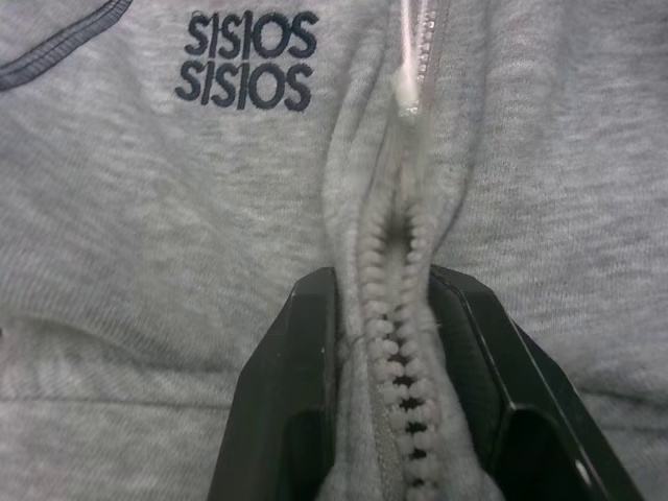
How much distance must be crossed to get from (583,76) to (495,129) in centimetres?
3.3

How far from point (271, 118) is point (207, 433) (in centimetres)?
7.8

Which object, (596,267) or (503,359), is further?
(596,267)

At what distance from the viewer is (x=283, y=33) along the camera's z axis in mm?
111

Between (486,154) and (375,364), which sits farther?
(486,154)

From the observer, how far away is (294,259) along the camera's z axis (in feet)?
0.329

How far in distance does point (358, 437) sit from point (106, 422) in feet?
0.162

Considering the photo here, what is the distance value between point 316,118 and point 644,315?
0.089 m

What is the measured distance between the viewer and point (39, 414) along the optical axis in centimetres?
7.9

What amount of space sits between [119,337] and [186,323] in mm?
13

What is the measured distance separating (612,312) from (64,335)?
0.115 m

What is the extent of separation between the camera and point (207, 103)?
4.40 inches

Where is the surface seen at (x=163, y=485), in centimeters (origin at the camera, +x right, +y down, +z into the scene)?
(-3.2, 4.5, 7.7)

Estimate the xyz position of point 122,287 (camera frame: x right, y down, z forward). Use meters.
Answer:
(-0.043, 0.007, 0.084)

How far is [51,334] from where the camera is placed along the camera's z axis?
82 mm

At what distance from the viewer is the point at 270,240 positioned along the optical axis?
0.334 ft

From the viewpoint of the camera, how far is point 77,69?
109 millimetres

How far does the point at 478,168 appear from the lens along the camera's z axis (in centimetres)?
10.1

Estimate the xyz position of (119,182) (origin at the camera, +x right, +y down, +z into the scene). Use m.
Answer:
(-0.051, -0.017, 0.097)

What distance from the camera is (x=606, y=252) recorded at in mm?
95
